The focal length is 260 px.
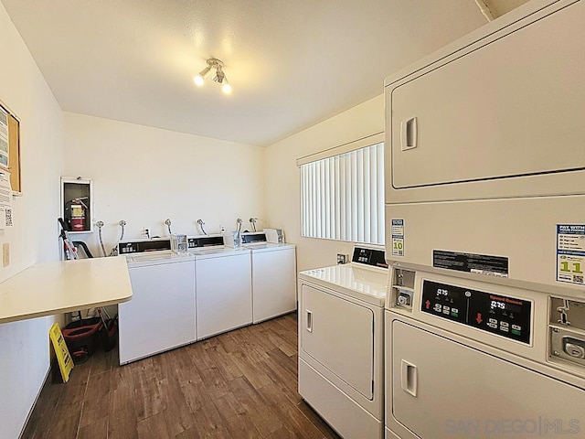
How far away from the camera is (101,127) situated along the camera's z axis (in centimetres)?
291

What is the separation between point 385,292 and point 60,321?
10.3 ft

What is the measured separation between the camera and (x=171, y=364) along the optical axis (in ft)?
7.95

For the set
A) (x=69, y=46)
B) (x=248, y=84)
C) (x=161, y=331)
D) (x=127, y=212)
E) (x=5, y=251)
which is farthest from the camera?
(x=127, y=212)

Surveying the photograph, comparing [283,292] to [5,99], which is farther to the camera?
[283,292]

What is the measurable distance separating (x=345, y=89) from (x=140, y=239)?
2710mm

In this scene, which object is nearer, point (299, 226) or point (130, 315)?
point (130, 315)

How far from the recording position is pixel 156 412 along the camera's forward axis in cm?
184

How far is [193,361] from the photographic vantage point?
8.10ft

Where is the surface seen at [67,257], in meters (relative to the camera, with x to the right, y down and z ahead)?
(-2.29, 0.39, 2.67)

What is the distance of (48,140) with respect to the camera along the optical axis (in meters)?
2.24

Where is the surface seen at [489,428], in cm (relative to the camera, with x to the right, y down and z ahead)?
(72, 76, 95)

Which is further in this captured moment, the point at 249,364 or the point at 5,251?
the point at 249,364

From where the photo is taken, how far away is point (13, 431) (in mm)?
1477

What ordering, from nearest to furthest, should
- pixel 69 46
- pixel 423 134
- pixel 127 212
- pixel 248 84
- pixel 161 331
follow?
1. pixel 423 134
2. pixel 69 46
3. pixel 248 84
4. pixel 161 331
5. pixel 127 212

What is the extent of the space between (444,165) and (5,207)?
214 centimetres

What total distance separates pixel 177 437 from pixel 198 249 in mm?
1971

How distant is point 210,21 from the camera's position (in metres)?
1.46

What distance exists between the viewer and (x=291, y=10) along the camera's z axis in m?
1.38

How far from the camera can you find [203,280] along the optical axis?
9.34 ft

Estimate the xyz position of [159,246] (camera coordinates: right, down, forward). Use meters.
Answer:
(-1.57, 0.32, 3.09)

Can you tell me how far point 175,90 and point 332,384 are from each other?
8.41ft

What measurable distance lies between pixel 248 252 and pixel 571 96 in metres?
2.87
